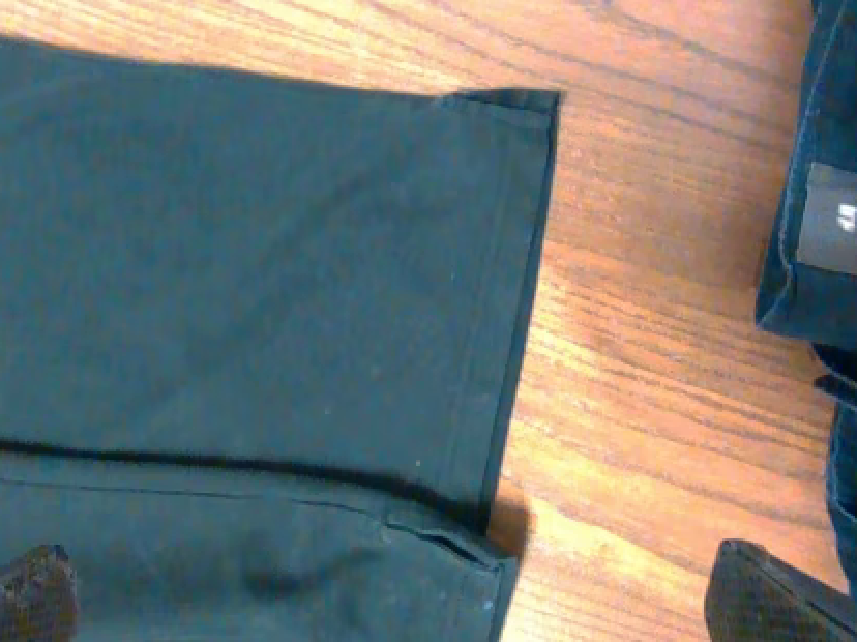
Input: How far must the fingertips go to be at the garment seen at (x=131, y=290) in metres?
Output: My estimate: 0.260 m.
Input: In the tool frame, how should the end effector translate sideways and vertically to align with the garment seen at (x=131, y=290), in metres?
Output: It's 0.121 m left and 0.034 m down.
